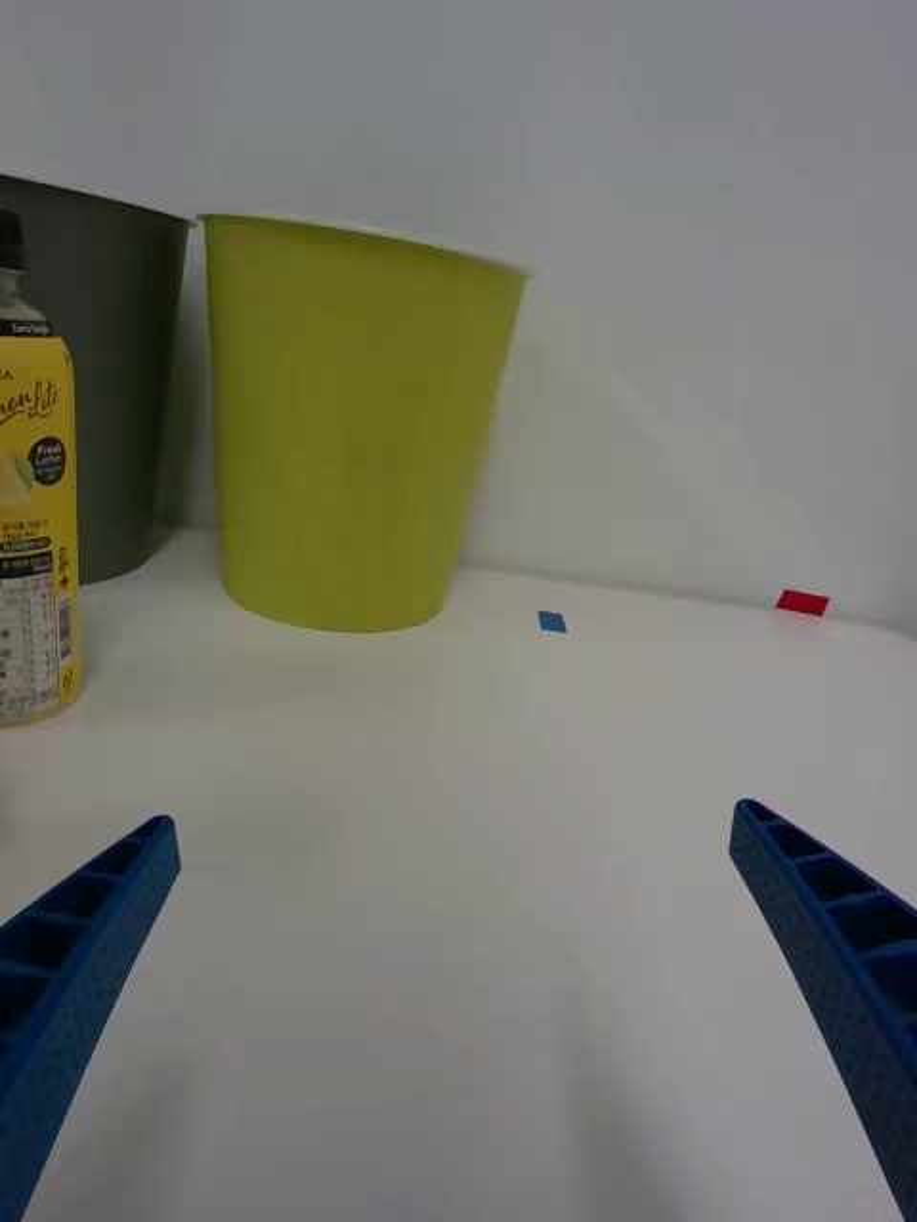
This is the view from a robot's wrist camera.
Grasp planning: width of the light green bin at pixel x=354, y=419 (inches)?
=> 6.7
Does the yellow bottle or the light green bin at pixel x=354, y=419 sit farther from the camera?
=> light green bin
